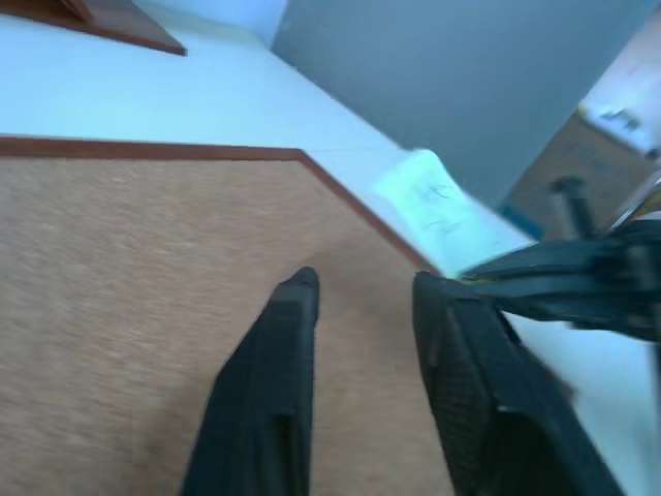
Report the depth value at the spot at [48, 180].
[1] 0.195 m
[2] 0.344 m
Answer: [1]
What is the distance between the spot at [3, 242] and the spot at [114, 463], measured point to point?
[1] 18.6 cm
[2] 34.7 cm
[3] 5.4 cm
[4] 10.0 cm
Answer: [4]
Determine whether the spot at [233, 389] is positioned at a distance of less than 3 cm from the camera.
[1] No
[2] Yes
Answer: [1]
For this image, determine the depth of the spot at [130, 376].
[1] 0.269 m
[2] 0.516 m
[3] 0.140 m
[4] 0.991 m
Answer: [3]
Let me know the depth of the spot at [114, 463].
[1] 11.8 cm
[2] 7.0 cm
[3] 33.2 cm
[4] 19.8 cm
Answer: [1]
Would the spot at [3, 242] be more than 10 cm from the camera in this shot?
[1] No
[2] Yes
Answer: [2]
